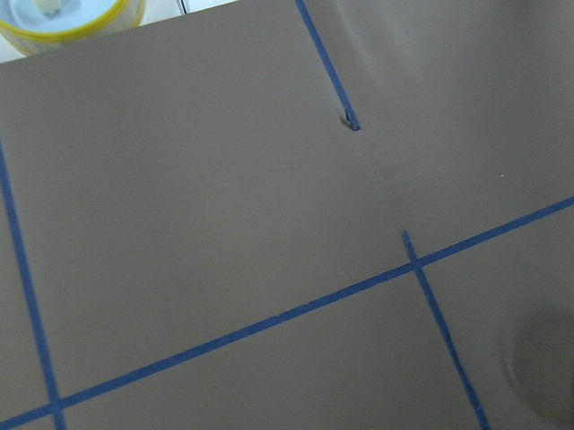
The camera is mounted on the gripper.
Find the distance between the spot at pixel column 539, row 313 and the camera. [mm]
Approx. 475 millimetres
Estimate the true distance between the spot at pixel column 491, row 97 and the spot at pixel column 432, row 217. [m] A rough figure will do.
Approx. 0.19 metres
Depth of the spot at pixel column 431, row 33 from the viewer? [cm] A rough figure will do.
Approx. 56 centimetres
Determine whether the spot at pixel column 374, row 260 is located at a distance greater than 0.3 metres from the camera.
Yep
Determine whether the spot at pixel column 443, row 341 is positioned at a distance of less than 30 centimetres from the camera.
Nope
